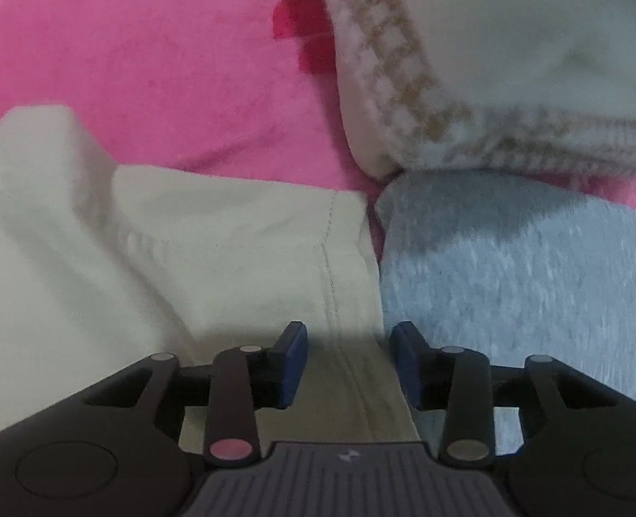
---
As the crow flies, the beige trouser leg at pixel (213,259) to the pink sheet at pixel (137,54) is 13 centimeters.
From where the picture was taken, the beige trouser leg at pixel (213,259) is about 15 centimeters away.
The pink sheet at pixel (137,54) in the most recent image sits 19 centimeters from the camera.
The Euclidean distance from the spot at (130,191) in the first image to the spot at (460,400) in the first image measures 15 centimeters.
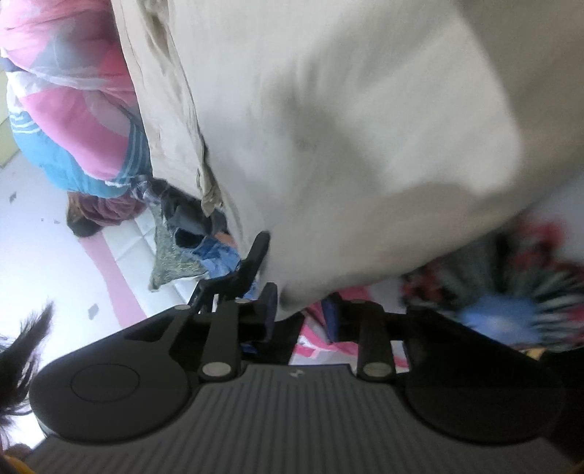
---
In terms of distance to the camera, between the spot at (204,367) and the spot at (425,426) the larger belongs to the spot at (204,367).
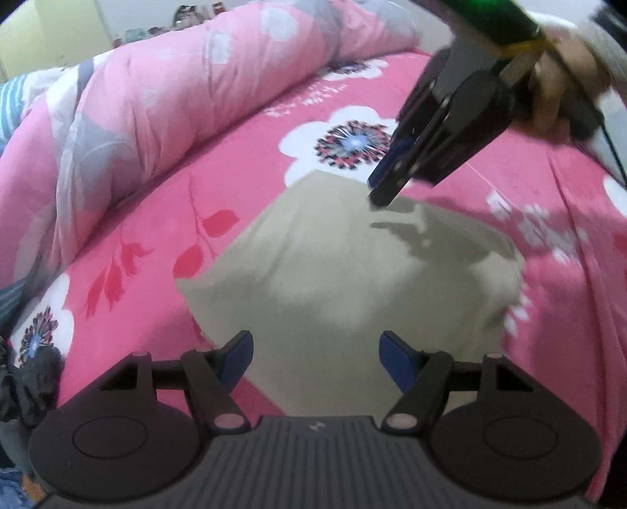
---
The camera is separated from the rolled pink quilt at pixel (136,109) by 32 centimeters.
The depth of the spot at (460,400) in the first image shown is 7 centimeters.
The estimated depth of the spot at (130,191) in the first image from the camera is 15 centimeters.
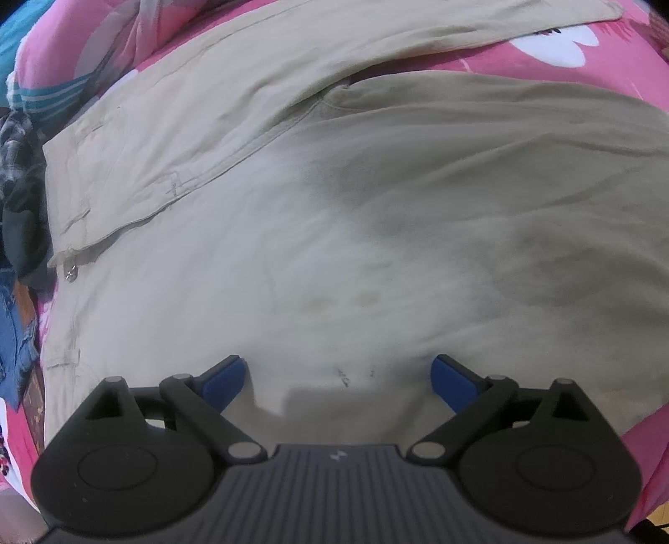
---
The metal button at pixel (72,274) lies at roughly 21 centimeters from the camera.
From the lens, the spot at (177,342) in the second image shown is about 7 centimeters away.
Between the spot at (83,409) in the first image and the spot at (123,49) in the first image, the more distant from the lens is the spot at (123,49) in the first image.
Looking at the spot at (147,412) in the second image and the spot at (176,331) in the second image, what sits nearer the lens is the spot at (147,412) in the second image.
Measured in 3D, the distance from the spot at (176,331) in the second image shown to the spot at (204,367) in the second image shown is 2 centimeters.
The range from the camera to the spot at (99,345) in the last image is 18 centimeters.
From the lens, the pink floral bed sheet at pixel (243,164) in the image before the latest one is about 40 centimeters away.
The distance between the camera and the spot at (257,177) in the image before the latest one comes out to 38 centimeters.
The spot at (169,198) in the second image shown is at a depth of 51 centimeters.
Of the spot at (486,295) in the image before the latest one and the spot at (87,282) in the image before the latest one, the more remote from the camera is the spot at (87,282) in the image before the latest one.
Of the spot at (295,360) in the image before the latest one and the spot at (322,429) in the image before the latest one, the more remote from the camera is the spot at (295,360) in the image before the latest one.
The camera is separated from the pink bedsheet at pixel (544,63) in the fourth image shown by 17 centimeters.
